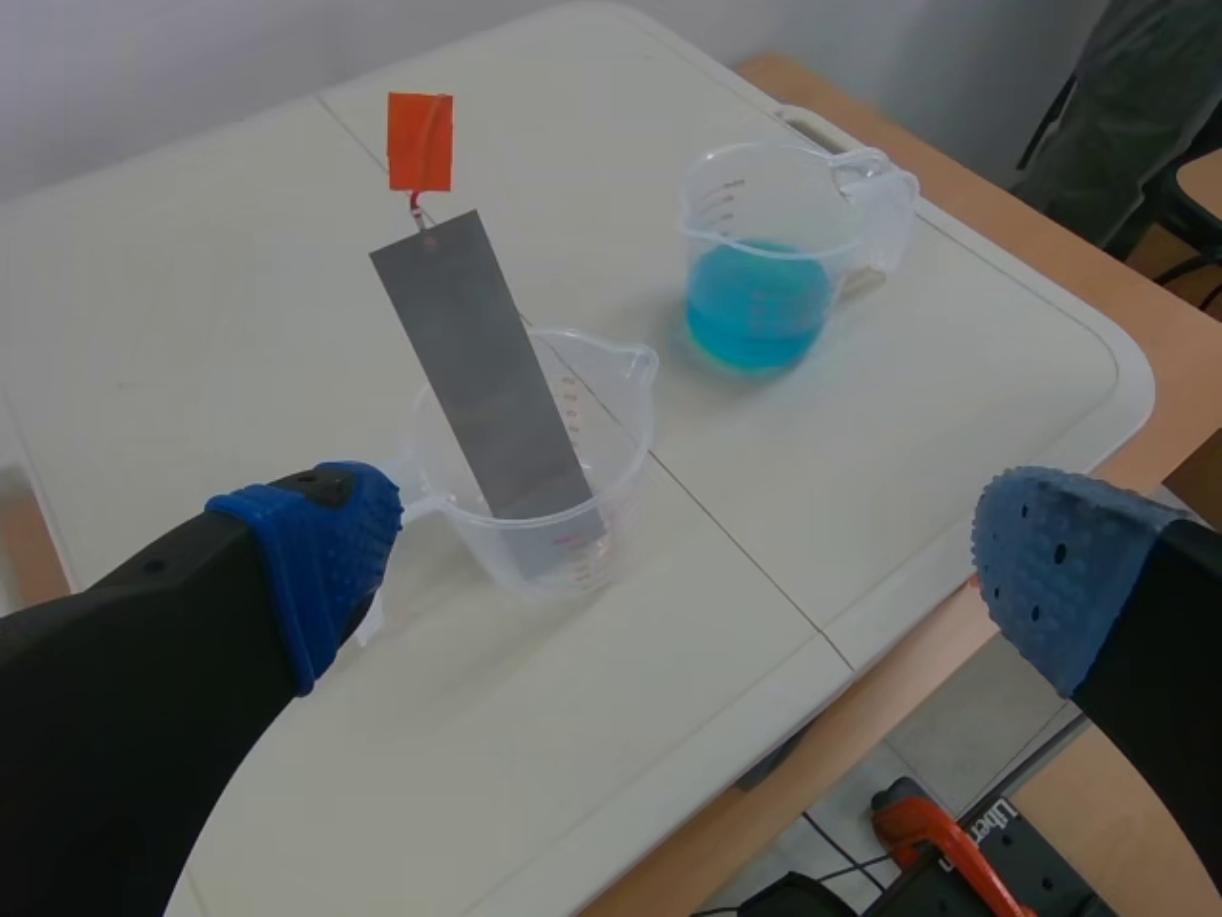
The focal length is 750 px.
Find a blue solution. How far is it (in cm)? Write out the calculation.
Location: (757, 306)
Opposite edges: (688, 299), (824, 321)
Span in the image = √((824 - 688)² + (321 - 299)²) = 138 px
Real span ≈ 7.1 cm
Distance from the camera = focal length × real span / span in the image = 750 × 7.1 / 138 = 38.6 cm
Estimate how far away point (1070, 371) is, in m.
0.41
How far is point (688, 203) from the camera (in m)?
0.37
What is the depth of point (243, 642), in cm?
8.3
